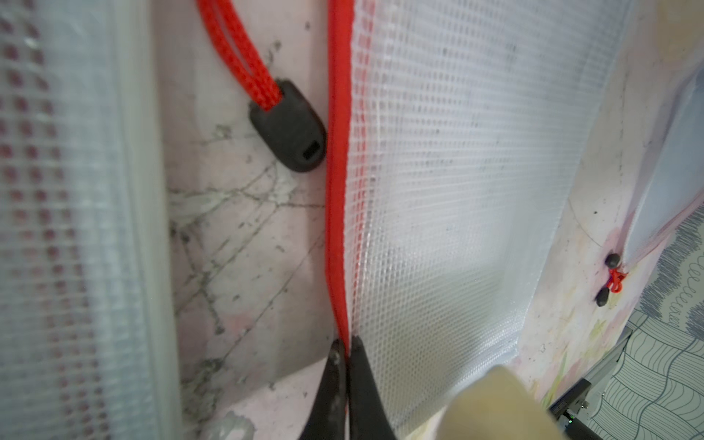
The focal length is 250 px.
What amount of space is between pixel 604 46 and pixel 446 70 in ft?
0.357

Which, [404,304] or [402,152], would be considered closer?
[402,152]

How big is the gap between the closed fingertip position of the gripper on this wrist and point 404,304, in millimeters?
30

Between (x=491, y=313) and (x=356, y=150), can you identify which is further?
(x=491, y=313)

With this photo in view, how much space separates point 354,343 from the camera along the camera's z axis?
8.8cm

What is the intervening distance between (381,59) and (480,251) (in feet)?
0.306

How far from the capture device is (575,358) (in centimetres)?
31.4

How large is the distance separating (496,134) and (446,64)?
0.037 metres

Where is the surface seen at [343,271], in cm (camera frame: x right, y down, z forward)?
(-0.1, 1.7, 8.1)

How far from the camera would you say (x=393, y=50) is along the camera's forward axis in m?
0.067

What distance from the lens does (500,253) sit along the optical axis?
12.8 cm

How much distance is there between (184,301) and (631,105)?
0.855 ft

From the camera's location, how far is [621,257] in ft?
0.821

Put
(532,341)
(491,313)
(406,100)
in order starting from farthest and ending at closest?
(532,341) → (491,313) → (406,100)

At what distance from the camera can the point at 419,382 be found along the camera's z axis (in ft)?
0.430

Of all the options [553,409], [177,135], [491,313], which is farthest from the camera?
[553,409]

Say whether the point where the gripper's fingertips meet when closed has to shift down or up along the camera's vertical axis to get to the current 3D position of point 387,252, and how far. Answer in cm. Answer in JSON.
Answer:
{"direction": "up", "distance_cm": 3.7}

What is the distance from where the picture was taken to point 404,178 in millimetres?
82

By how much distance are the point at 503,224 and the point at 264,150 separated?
115 mm

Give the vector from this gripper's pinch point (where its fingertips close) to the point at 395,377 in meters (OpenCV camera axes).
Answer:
(0.024, 0.023, 0.024)

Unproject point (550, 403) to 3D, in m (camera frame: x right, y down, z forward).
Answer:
(0.268, 0.233, 0.323)

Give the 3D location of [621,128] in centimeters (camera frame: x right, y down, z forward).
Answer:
(18.1, -5.3, 16.2)

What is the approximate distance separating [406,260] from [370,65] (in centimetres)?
6.4

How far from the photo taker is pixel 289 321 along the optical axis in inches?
3.28

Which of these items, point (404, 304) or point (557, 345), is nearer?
point (404, 304)

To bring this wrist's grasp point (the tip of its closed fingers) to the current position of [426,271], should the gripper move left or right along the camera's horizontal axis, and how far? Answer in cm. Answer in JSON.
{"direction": "right", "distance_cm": 3.3}

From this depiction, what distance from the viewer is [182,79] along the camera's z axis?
0.166ft
